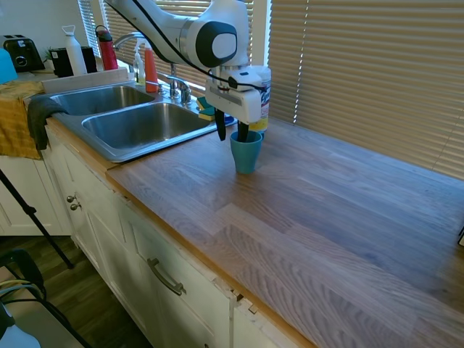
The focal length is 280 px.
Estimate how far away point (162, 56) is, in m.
0.614
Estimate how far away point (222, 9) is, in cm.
55.3
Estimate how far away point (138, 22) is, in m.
0.533
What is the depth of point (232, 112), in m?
0.689
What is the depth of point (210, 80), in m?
0.726
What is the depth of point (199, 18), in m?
0.532
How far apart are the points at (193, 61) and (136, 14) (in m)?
0.128
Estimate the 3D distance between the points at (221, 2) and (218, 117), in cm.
28.0
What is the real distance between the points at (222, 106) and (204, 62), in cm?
17.9
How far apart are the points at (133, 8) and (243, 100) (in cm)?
27.0
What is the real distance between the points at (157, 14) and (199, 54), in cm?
12.5
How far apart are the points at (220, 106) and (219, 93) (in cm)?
3.1
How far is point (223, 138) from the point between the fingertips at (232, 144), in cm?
4.1
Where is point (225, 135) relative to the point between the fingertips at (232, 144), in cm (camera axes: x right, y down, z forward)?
-2.1, -2.7, 2.5
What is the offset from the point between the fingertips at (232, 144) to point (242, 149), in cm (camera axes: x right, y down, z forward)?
2.7, 1.7, -3.5
